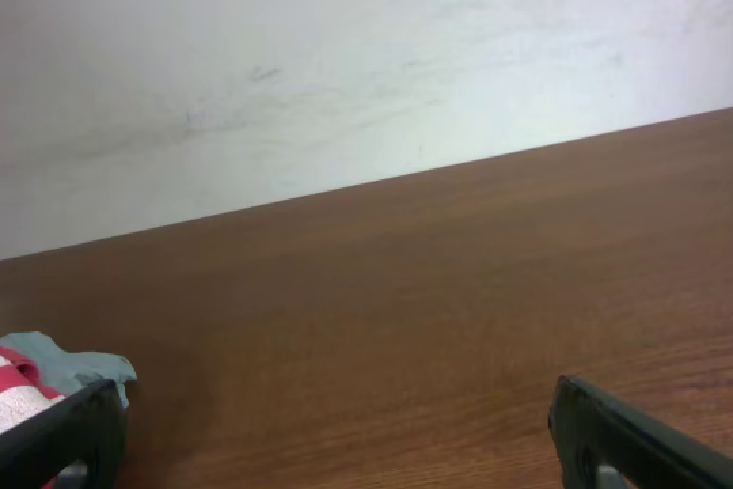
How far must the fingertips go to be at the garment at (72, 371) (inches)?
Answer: 11.5 inches
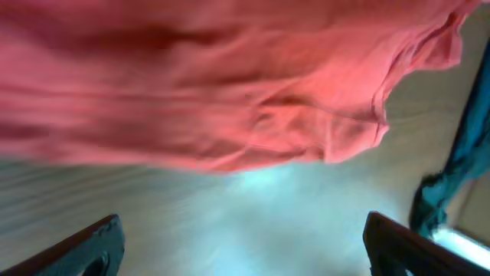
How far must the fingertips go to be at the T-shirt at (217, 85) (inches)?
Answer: 3.3 inches
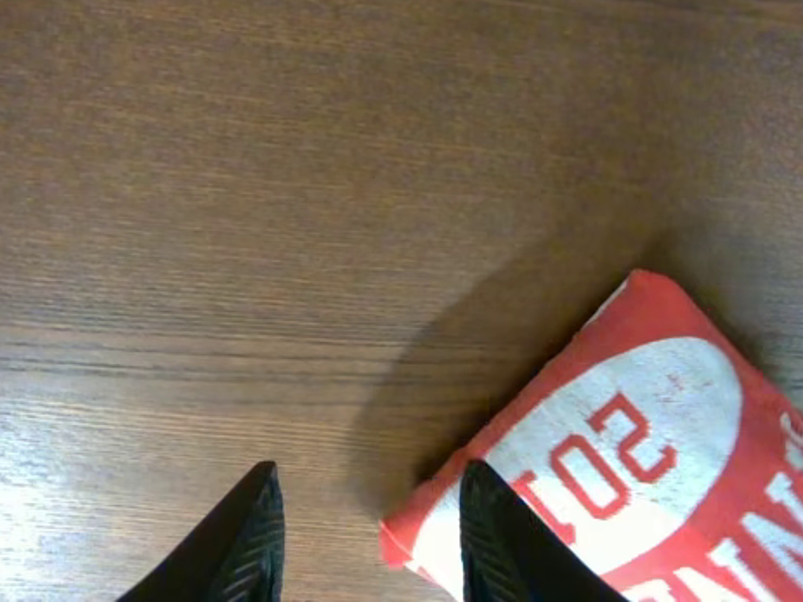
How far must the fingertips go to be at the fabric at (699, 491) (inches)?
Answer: 5.2 inches
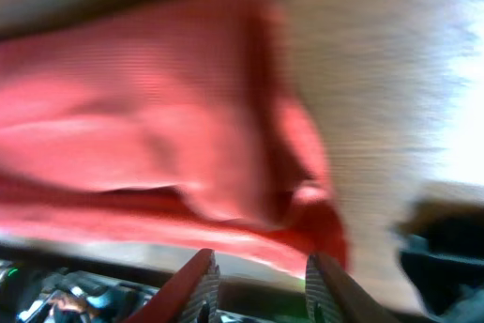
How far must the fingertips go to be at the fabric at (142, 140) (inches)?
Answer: 2.2 inches
